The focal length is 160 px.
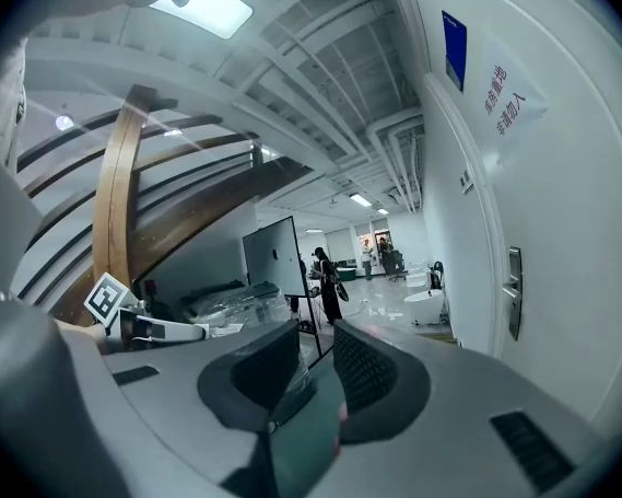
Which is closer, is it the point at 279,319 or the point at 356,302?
the point at 279,319

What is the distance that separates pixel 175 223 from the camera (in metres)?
0.776

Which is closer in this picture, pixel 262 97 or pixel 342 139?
pixel 262 97

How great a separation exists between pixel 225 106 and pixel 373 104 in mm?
1358

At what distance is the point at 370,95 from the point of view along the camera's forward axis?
3.716 feet

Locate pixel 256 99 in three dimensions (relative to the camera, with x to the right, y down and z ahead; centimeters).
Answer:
(-47.2, -126.5, 105.6)

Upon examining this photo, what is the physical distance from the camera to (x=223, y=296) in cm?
108.2

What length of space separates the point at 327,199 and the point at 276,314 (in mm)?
3034

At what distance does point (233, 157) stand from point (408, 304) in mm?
4157

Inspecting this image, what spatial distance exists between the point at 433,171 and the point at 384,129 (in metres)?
0.748

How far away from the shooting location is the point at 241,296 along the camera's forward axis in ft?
3.480

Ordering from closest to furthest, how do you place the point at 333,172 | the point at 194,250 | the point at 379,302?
the point at 194,250 → the point at 333,172 → the point at 379,302

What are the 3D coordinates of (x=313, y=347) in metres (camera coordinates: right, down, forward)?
(0.027, 1.382, 2.137)

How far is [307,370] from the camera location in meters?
1.297

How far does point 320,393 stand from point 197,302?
1.357 meters

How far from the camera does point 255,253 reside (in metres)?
2.341

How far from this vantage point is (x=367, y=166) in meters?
2.529

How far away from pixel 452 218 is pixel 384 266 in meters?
3.772

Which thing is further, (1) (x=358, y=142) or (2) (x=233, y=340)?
(1) (x=358, y=142)

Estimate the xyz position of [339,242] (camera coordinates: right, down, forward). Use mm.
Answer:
(936, -211, 5363)

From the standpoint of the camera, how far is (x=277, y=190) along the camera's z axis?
8.353 feet

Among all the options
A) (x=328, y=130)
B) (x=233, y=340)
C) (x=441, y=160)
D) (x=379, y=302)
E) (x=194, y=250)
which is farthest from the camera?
(x=379, y=302)

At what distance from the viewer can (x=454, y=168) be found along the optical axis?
78.3cm
